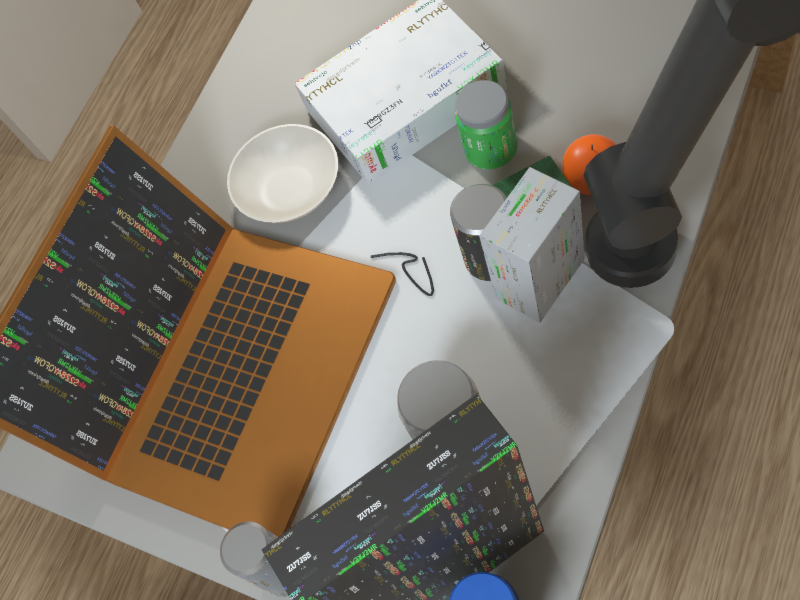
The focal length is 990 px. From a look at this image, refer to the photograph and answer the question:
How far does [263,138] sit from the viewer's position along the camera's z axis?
1314mm

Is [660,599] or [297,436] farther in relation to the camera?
[660,599]

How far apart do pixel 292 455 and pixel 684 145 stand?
1.788 ft

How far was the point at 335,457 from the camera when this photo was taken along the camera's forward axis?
1.13 metres

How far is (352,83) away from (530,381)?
45.8 cm

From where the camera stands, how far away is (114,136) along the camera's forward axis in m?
1.13

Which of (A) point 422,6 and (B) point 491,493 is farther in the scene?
(A) point 422,6

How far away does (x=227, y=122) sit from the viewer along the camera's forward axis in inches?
54.34

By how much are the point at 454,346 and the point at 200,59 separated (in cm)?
153.0

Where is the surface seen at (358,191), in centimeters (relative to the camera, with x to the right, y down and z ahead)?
(-5.4, -14.1, 128.3)

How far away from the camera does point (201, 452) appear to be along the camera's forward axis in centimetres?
115.4

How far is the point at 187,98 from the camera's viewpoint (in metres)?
2.38

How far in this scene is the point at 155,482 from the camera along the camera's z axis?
1.15m

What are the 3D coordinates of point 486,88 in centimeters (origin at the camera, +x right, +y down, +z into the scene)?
(10.4, -25.5, 118.8)

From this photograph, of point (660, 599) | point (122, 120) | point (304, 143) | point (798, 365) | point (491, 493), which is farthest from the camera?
point (122, 120)

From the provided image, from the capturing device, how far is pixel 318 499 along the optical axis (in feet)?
3.65

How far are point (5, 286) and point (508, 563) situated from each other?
5.271ft
